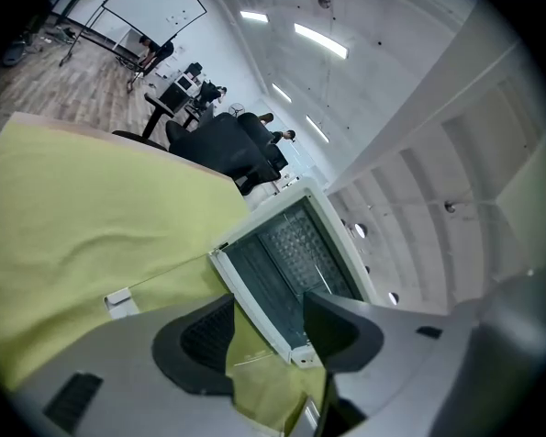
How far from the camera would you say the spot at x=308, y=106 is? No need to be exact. It's roughly 418 cm from the lens.
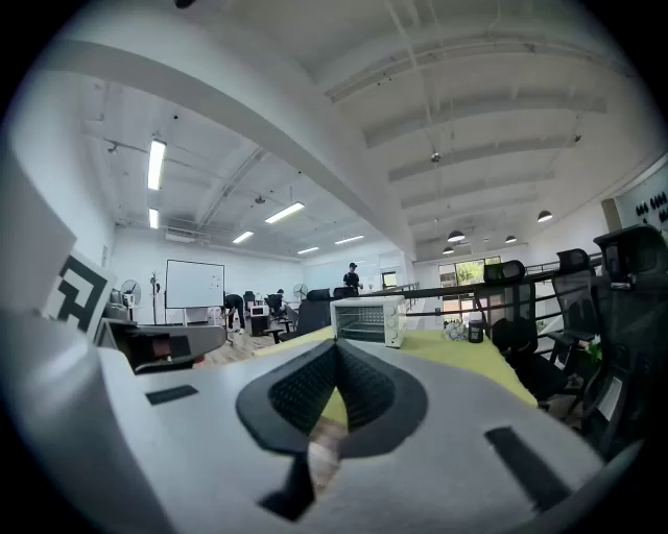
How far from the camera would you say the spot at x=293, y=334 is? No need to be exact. It's roughly 205 cm from the lens.
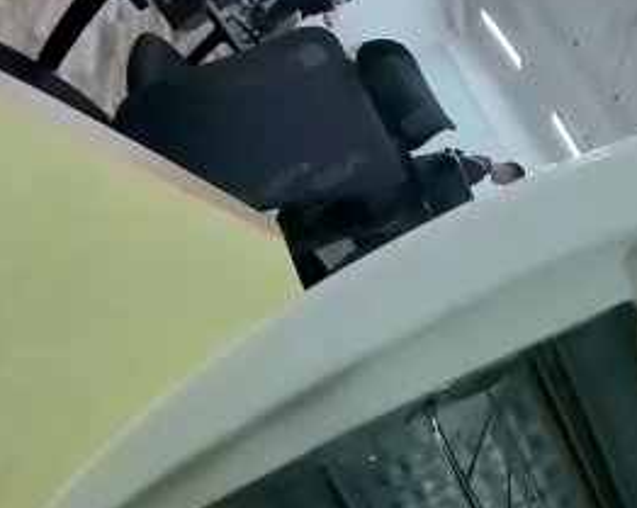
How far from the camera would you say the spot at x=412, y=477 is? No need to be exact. It's roughly 28 cm from the lens.
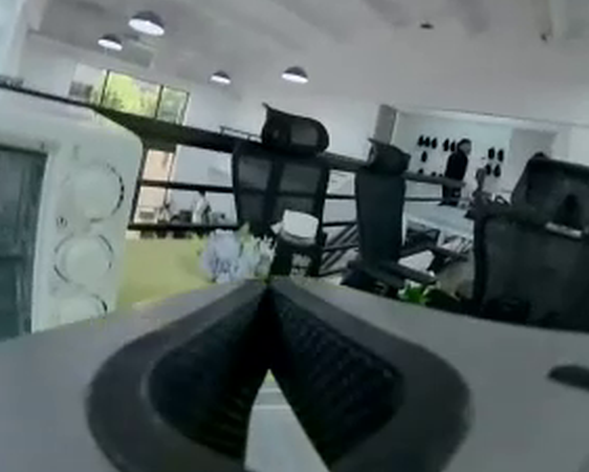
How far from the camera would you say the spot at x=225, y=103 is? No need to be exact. It's roughly 627 cm from the lens.
